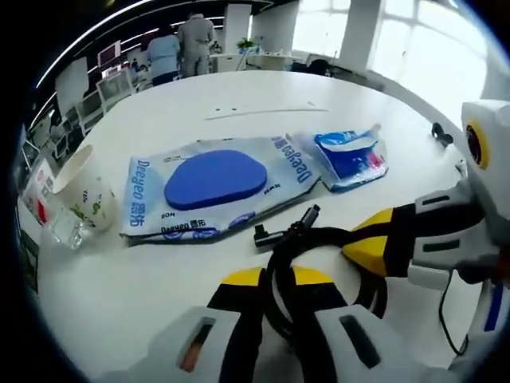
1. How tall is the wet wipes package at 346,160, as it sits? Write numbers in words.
five centimetres
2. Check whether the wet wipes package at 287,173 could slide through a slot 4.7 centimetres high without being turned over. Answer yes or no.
yes
